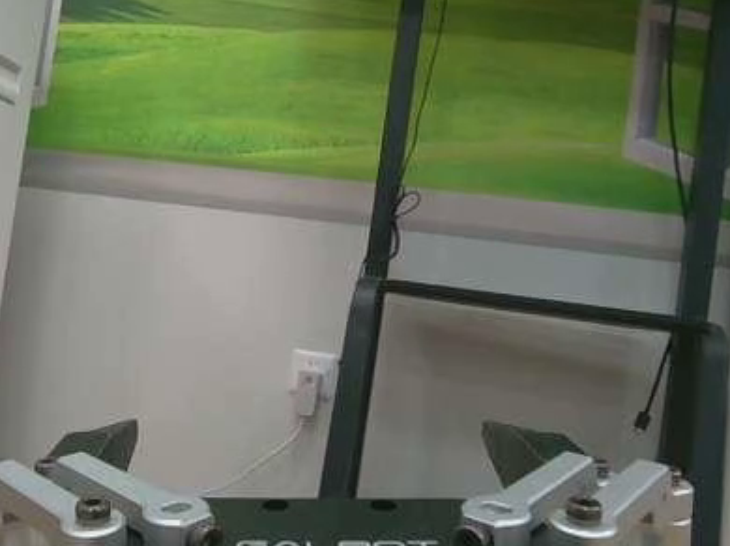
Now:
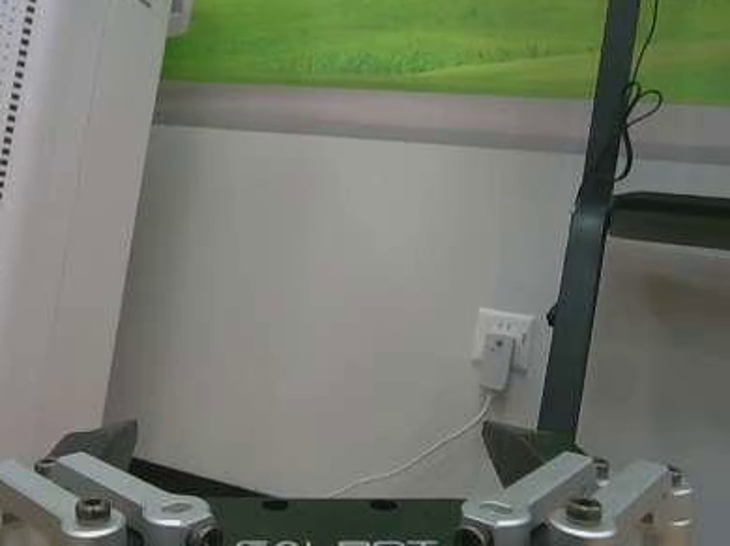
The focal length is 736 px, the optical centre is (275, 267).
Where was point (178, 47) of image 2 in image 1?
[39, 118]
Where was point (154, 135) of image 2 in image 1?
[16, 196]
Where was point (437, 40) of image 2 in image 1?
[259, 127]
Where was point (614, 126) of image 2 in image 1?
[388, 218]
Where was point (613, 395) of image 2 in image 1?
[394, 415]
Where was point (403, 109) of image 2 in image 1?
[232, 183]
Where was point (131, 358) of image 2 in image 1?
[0, 393]
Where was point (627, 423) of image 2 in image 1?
[404, 436]
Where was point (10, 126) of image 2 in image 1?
out of view
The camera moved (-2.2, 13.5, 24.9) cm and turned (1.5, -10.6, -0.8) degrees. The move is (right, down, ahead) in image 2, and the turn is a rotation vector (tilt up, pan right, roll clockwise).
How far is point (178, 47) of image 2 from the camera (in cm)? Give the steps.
In image 1: (39, 118)
Lens distortion: small
Corrected for the turn = (39, 118) rotated by (-1.5, 10.6, 0.8) degrees = (185, 141)
Parallax in y = 141 - 47 = 94 px
Pixels from centre = 141 - 267 = -126 px
Depth = (focal length * move down - pixels from centre * move ahead) / parallax = (736 * 13.5 - (-126) * 24.9) / 94 = (9936 - (-3137.4)) / 94 = 13073.4 / 94 = 139.1 cm
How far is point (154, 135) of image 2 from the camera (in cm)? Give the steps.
In image 1: (16, 196)
Lens distortion: small
Corrected for the turn = (16, 196) rotated by (-1.5, 10.6, 0.8) degrees = (162, 216)
Parallax in y = 216 - 135 = 81 px
Pixels from centre = 216 - 267 = -51 px
Depth = (focal length * move down - pixels from centre * move ahead) / parallax = (736 * 13.5 - (-51) * 24.9) / 81 = (9936 - (-1269.9)) / 81 = 11205.9 / 81 = 138.3 cm
